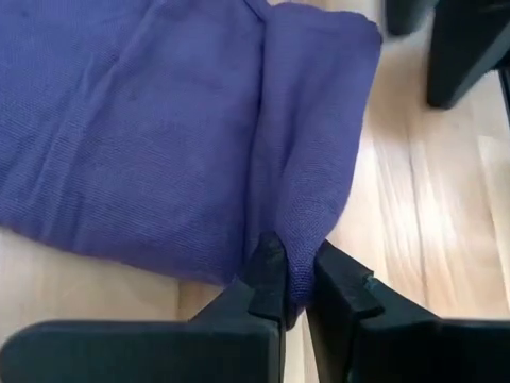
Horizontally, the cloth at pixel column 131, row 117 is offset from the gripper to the left.
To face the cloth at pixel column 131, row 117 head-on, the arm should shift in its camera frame up.
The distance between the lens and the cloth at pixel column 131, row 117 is 11.7 centimeters.
